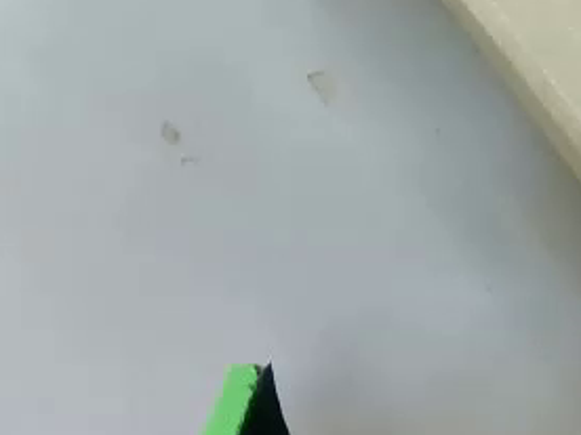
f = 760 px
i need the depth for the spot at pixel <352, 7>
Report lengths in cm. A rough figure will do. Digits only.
26
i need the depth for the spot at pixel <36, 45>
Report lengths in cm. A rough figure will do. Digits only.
30
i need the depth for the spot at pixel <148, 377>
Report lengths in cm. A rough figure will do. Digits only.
28
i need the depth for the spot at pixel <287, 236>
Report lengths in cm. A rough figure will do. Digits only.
26
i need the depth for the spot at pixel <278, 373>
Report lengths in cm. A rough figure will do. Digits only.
26
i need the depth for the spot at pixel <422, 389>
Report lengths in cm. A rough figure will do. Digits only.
24
